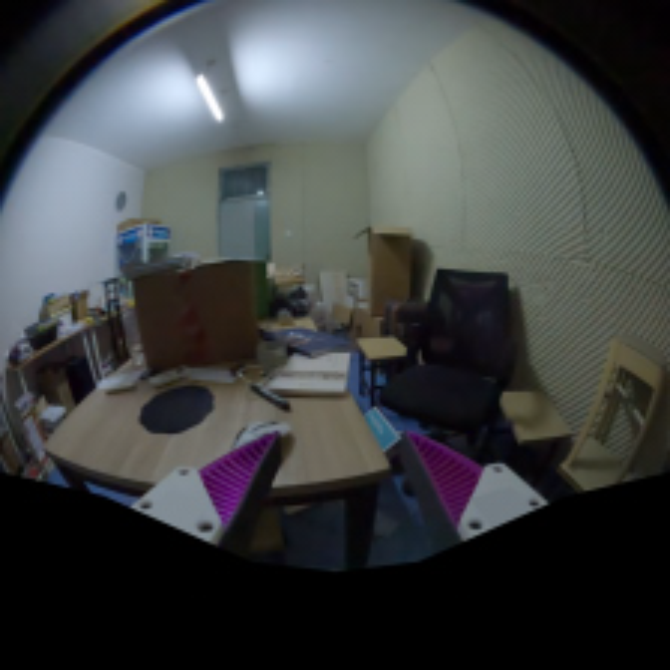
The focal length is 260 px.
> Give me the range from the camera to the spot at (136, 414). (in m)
The depth is 0.466 m.
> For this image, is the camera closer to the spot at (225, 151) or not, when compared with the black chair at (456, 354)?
No.
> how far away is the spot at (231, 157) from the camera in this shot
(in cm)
326.0 cm, roughly.
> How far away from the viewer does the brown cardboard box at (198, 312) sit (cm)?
The brown cardboard box at (198, 312) sits about 72.6 cm away.
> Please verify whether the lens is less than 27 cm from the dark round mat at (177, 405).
No.
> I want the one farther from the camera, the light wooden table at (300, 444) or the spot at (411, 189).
The spot at (411, 189) sits farther back.
